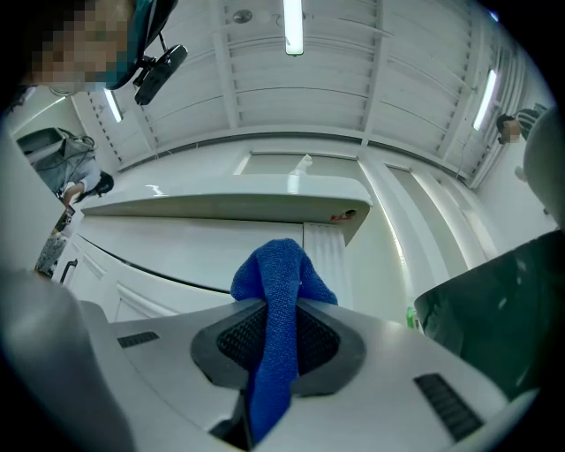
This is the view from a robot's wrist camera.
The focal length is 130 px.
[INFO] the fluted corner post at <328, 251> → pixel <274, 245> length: 72 millimeters
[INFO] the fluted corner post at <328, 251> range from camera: 146 millimeters
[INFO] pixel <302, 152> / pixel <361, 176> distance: 884 millimeters
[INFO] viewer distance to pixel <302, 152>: 1749 millimeters
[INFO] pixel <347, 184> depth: 153 millimeters
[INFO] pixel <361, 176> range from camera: 1439 millimeters
